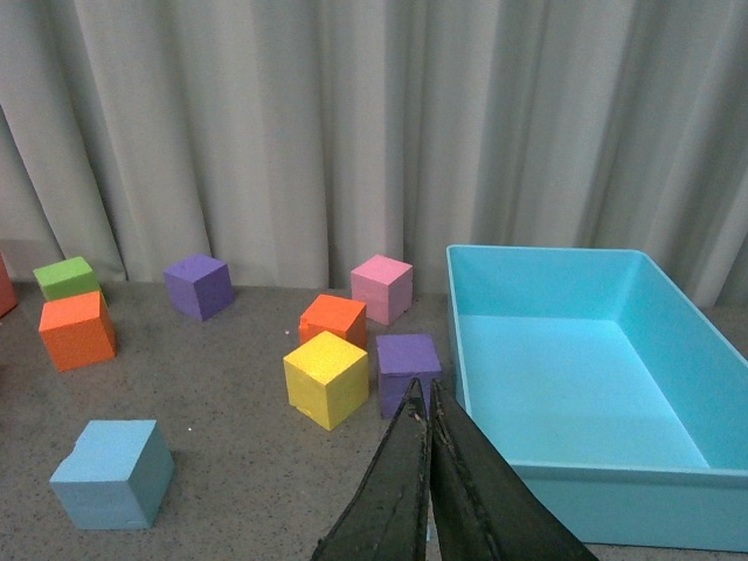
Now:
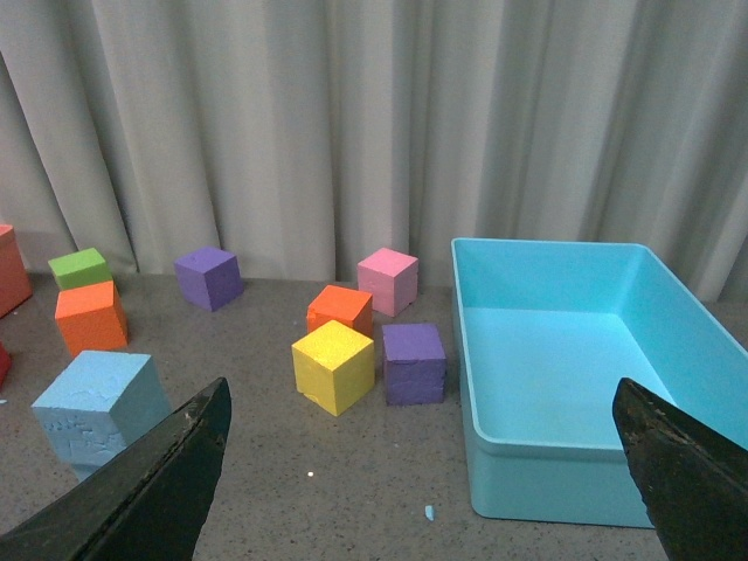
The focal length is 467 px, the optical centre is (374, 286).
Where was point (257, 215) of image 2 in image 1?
[248, 222]
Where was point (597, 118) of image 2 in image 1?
[594, 122]
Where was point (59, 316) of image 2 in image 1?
[44, 328]
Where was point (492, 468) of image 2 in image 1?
hidden
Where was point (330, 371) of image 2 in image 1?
[322, 384]
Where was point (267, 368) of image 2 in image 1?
[258, 380]
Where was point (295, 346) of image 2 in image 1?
[286, 359]
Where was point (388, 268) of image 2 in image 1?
[382, 275]
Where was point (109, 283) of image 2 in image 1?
[96, 293]
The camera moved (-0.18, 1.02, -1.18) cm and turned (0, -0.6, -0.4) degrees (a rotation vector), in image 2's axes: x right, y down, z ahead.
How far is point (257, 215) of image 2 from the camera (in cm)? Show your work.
Match in image 1: (248, 222)
Lens distortion: small
With the camera's turn undone = (248, 222) rotated by (0, 0.6, 0.4) degrees = (254, 221)
Parallax in y = 221 - 215 = 6 px, too small to triangulate
Estimated depth ≈ 67.0 cm
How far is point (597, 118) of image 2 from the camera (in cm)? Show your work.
Match in image 1: (594, 122)
Lens distortion: small
With the camera's turn undone = (594, 122) rotated by (0, 0.6, 0.4) degrees = (601, 123)
Parallax in y = 123 - 118 = 5 px, too small to triangulate
Estimated depth ≈ 56.5 cm
